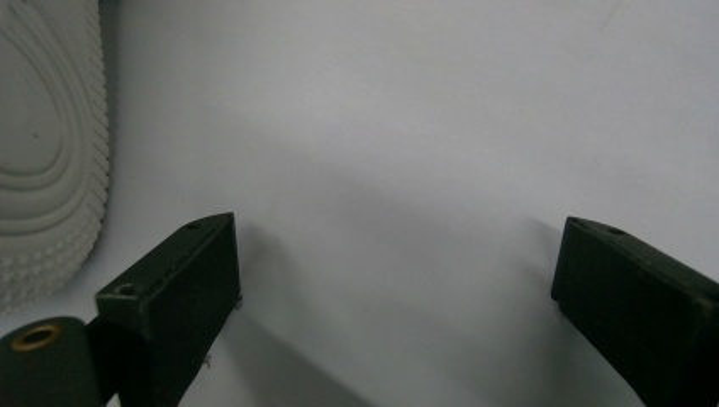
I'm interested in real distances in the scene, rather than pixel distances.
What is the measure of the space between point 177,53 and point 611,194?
18.3 centimetres

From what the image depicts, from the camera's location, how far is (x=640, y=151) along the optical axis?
132mm

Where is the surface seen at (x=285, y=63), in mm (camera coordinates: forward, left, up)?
(155, 30, 59)

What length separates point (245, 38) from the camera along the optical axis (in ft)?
0.52

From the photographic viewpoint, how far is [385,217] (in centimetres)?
13.4

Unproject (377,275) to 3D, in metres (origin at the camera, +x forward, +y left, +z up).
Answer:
(0.129, -0.007, -0.025)

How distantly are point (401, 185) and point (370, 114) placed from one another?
3.2cm

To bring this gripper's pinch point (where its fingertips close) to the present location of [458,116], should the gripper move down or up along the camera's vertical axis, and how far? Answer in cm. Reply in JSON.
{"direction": "up", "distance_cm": 4.3}

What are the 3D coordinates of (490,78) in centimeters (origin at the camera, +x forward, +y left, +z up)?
(14.7, -5.3, 5.0)

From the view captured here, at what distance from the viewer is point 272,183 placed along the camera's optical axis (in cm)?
14.2

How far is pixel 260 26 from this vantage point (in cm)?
15.7

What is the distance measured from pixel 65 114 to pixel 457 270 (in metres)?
0.15

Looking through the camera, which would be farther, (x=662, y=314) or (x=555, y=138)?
(x=555, y=138)

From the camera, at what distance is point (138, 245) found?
0.14 meters

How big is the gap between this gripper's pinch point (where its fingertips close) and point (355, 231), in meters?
0.02

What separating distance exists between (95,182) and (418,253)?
127 millimetres

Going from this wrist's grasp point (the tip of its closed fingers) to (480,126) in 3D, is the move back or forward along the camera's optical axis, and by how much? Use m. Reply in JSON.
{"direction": "forward", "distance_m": 0.029}

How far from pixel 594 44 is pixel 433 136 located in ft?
0.26

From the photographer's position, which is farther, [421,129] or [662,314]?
[421,129]

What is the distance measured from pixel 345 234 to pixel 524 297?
6.5 centimetres

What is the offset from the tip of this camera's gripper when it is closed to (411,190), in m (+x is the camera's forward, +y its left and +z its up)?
(0.023, -0.011, 0.013)

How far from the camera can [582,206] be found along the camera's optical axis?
129 mm

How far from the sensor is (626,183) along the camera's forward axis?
129 millimetres

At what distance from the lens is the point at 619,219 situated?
0.416ft

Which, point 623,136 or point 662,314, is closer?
point 662,314
